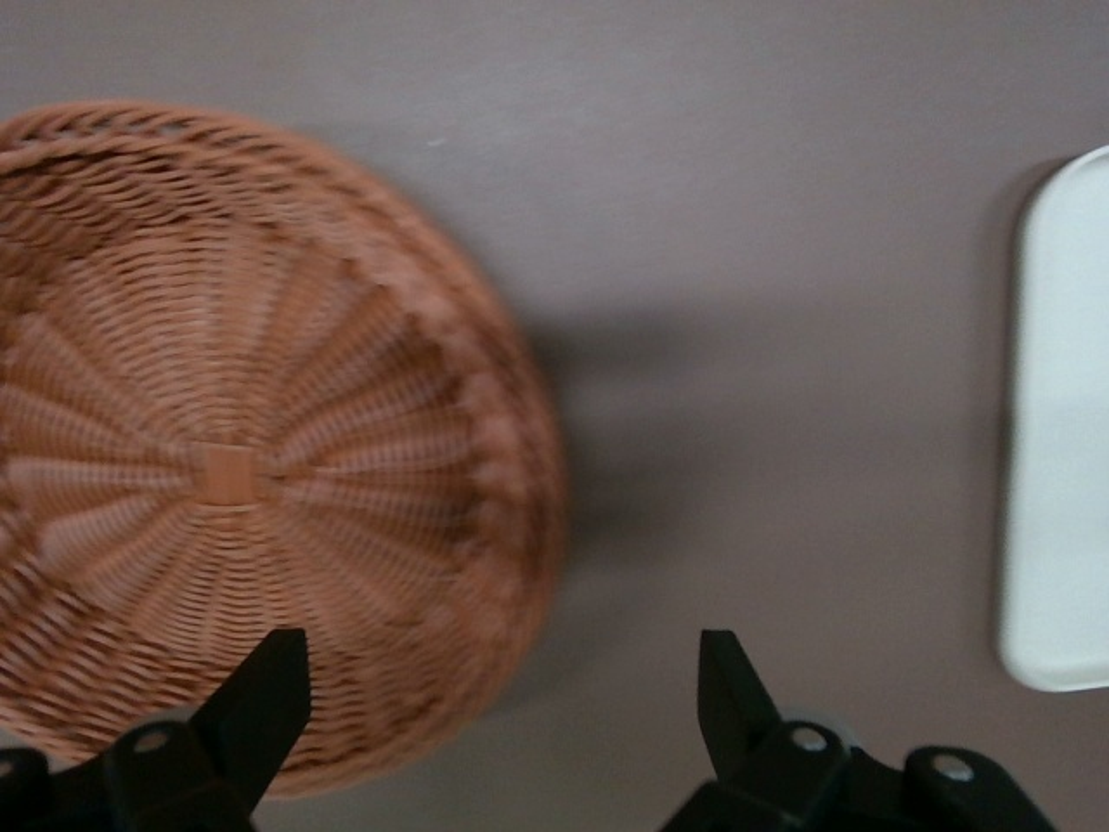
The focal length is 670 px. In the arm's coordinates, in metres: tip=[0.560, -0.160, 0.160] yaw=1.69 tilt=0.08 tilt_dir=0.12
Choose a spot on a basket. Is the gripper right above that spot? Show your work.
Basket: at (274, 411)
Where the gripper would land: (526, 491)
Offset right in the image ≈ -0.112 m
Offset up in the image ≈ 0.025 m
Image right, in the arm's axes = (cos(yaw), sin(yaw)) = (cos(1.69), sin(1.69)) = (-0.119, 0.993)
Image up, in the arm's axes = (-sin(yaw), cos(yaw)) = (-0.993, -0.119)
Move = offset right × image right + offset up × image up = -0.112 × (-0.119, 0.993) + 0.025 × (-0.993, -0.119) = (-0.011, -0.114) m
Target = tip + move = (0.560, -0.160) + (-0.011, -0.114) = (0.549, -0.274) m
Length of the move = √((-0.011)² + (-0.114)²) = 0.115 m
Lined up (within 0.02 m)? 0.115 ≥ 0.02, so no
